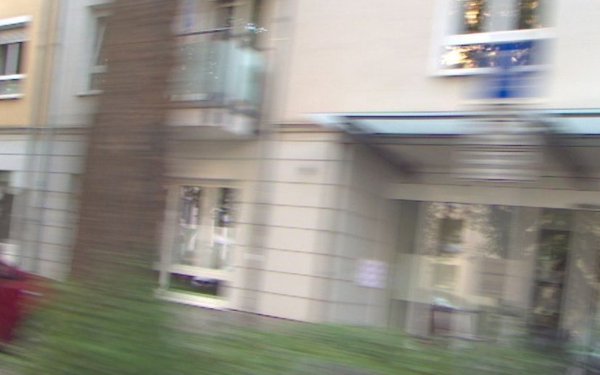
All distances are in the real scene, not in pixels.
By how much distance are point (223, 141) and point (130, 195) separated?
27.2 feet

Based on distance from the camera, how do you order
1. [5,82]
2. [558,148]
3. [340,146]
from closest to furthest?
[558,148] < [340,146] < [5,82]

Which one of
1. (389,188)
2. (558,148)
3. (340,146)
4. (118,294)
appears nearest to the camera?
(118,294)

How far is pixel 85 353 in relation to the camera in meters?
3.56

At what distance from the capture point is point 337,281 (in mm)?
10328

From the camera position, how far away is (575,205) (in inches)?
374

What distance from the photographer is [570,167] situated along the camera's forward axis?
8516 millimetres

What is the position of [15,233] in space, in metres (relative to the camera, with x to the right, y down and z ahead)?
(-5.68, 0.94, 15.22)

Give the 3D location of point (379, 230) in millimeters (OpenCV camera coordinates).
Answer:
(1251, 639, 11169)

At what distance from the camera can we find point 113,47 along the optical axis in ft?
12.6

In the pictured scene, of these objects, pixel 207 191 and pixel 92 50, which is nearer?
pixel 92 50

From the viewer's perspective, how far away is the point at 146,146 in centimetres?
371

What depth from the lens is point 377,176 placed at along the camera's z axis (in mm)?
11082

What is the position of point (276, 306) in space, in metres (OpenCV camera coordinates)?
(-0.35, 1.71, 10.75)

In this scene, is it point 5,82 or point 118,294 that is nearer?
point 118,294

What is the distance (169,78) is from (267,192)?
24.1 feet

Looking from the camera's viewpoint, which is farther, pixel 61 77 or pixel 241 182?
pixel 61 77

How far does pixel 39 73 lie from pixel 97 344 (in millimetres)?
12633

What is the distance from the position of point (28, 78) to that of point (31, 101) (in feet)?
1.42

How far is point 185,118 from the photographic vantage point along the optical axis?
3.91 m

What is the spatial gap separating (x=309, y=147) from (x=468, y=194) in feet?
8.02

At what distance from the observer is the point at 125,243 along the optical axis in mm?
3676

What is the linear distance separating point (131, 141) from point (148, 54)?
1.42 ft
